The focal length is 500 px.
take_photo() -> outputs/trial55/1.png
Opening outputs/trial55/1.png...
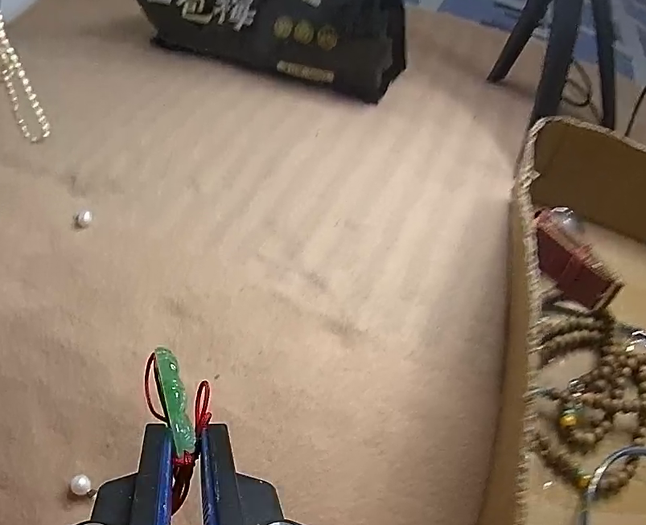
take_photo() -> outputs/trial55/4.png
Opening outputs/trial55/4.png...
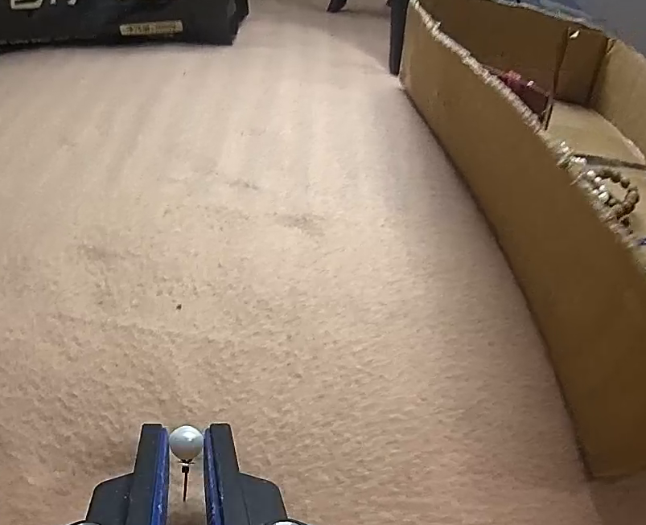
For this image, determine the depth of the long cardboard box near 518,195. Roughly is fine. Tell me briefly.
18 cm from the camera.

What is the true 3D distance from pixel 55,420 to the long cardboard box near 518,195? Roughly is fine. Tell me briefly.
About 18 cm apart.

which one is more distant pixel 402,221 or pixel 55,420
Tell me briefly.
Pixel 402,221 sits farther back.

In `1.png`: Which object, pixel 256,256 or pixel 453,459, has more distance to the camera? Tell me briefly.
Pixel 256,256 is deeper.

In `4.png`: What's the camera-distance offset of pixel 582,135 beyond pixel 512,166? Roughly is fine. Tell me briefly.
Roughly 11 cm.

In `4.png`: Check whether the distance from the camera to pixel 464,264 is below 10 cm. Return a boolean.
False

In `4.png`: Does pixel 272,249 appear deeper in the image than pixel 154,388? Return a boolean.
True

